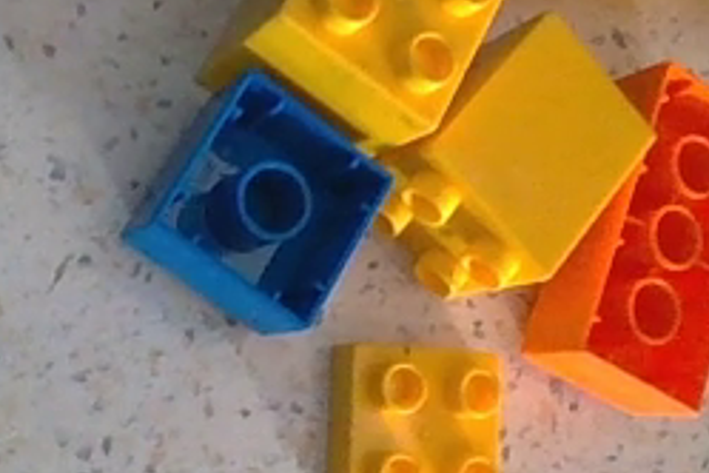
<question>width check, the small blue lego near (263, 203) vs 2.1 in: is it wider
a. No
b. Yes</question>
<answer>a. No</answer>
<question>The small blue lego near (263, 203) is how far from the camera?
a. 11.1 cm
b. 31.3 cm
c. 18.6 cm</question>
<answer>c. 18.6 cm</answer>
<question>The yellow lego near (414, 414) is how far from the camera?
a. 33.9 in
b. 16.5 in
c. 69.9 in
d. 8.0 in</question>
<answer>d. 8.0 in</answer>
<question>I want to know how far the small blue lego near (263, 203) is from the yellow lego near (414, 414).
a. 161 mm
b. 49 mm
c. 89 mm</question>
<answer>b. 49 mm</answer>
